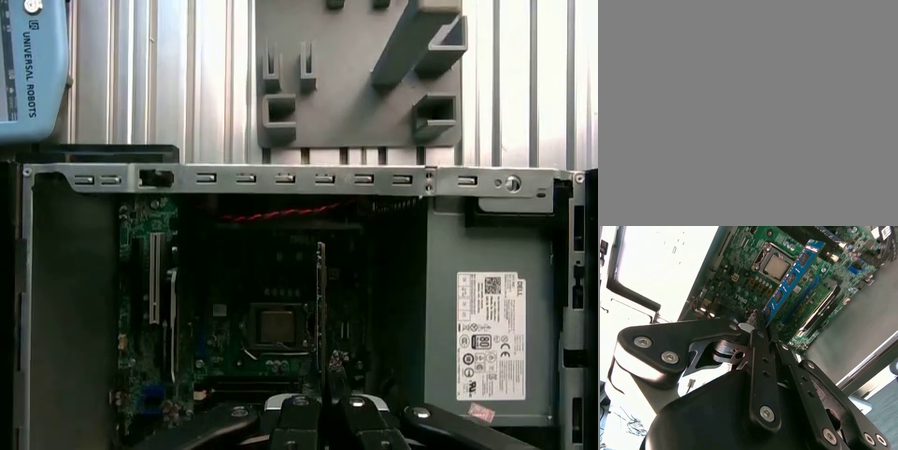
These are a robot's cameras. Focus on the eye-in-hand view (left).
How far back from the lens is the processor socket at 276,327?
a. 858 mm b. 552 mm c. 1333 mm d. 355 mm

d

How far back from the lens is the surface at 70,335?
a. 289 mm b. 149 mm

a

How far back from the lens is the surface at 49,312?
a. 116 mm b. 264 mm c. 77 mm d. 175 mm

b

